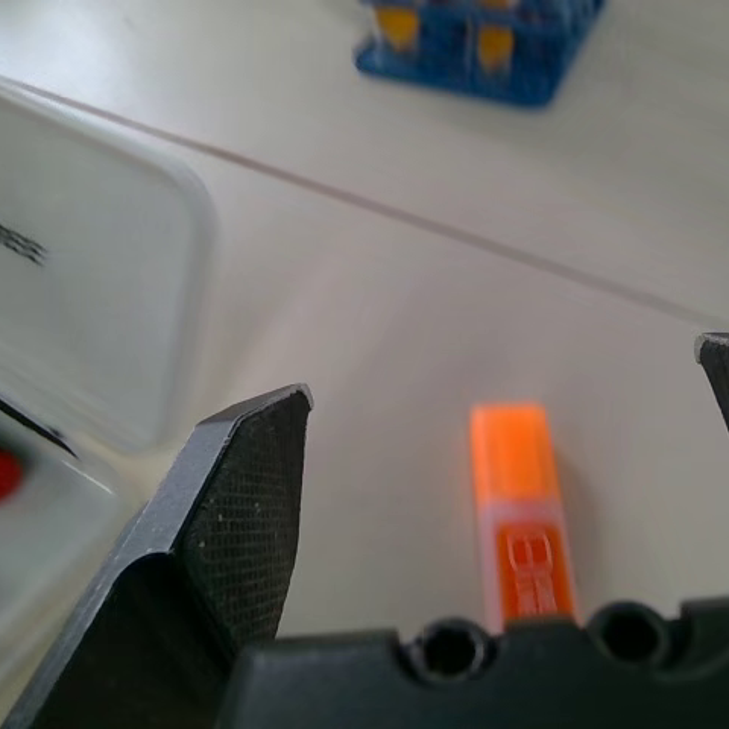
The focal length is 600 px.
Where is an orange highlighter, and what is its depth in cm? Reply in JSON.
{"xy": [518, 508], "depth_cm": 18.9}
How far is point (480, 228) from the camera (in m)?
0.303
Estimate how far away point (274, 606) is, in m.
0.080
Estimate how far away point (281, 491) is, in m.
0.089
